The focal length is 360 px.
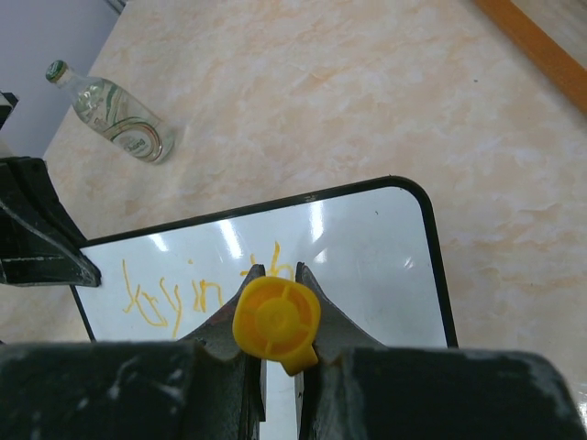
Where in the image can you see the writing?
(173, 298)

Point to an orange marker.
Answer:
(275, 321)

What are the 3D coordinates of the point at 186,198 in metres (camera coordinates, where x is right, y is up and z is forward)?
(-0.141, 0.033, 0.473)

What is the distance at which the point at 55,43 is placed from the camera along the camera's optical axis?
0.730 meters

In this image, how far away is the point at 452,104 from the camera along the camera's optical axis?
356 mm

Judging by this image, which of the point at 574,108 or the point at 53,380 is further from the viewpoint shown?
the point at 574,108

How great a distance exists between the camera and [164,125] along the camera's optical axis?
507 millimetres

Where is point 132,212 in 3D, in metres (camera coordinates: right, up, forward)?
(-0.230, 0.016, 0.512)

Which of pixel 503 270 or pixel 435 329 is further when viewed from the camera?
pixel 503 270

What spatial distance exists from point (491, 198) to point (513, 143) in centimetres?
5.6

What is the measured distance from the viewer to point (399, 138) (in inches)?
14.49

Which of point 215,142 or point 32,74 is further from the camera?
point 32,74

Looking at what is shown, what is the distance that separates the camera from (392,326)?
21.1 cm

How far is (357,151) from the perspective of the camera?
38.4 cm

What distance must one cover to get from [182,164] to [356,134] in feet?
0.817

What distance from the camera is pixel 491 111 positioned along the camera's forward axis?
33.6cm

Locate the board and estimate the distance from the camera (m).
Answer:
(376, 248), 0.204 m

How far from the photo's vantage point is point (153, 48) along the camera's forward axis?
66.5 centimetres

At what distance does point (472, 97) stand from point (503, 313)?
208mm

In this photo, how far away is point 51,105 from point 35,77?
5.7cm
